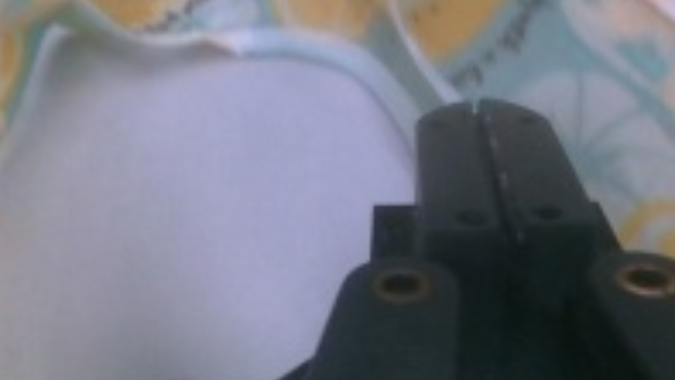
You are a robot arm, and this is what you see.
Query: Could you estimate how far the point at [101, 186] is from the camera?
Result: 192 mm
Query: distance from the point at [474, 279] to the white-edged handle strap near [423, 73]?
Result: 105 mm
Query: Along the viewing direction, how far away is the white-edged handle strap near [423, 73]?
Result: 176 mm
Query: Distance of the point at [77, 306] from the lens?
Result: 176 mm
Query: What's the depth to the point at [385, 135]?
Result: 175 mm
